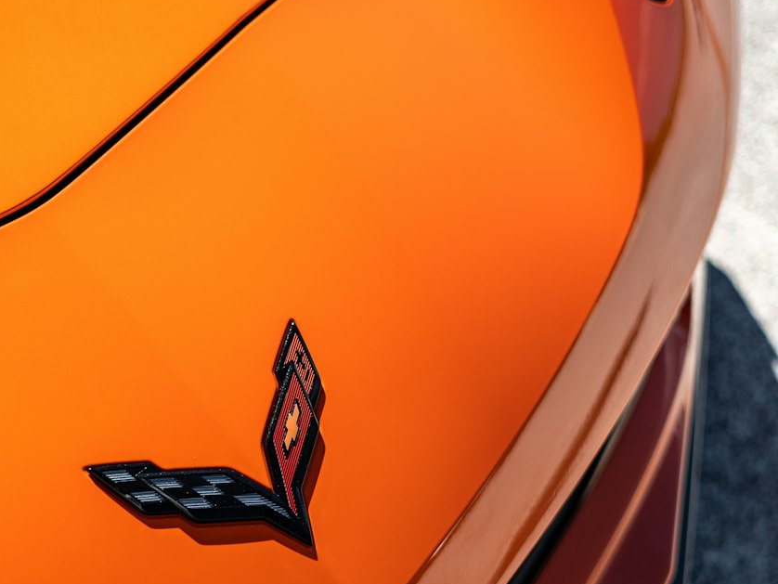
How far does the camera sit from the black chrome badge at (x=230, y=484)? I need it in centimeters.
It's roughly 116.9 cm from the lens.

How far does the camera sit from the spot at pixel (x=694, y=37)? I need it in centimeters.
It's roughly 141.6 cm from the lens.

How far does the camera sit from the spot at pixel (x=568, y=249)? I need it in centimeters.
It's roughly 130.7 cm from the lens.

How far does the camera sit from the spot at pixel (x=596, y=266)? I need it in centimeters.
It's roughly 131.1 cm from the lens.

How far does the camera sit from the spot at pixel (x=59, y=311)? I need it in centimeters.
It's roughly 120.4 cm from the lens.

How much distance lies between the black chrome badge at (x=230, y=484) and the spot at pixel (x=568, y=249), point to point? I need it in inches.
Around 11.6 in, point to point.

